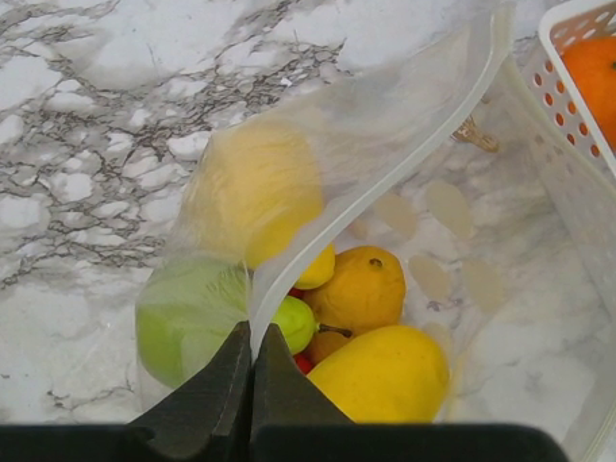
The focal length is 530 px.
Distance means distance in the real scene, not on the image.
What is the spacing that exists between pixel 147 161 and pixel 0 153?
0.360 ft

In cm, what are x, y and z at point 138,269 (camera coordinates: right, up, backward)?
(-11.8, -2.7, -36.3)

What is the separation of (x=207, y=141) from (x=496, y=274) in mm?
227

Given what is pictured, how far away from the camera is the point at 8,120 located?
38.8 cm

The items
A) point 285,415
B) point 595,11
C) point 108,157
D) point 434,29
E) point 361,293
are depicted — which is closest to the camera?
point 285,415

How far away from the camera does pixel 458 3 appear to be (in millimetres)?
428

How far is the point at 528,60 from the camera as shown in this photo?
0.347 m

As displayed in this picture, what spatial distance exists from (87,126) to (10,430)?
396 millimetres

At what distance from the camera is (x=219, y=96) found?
400mm

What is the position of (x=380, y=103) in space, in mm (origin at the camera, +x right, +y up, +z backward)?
(53, 94, -402)

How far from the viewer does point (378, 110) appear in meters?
0.399

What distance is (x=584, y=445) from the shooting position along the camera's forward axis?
0.341 meters

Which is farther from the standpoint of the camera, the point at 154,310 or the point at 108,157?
the point at 108,157

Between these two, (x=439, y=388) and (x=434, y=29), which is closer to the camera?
(x=439, y=388)

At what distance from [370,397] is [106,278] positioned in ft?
0.718

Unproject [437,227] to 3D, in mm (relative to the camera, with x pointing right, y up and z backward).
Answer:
(91, 2, -380)

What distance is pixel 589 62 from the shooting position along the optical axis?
337mm

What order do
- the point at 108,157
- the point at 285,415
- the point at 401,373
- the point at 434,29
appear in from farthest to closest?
the point at 434,29 > the point at 108,157 > the point at 401,373 > the point at 285,415

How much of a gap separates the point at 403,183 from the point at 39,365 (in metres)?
0.282

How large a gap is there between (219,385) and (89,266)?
0.987 feet

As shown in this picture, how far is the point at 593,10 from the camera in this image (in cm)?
33.2

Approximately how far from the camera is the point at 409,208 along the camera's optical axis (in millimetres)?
381
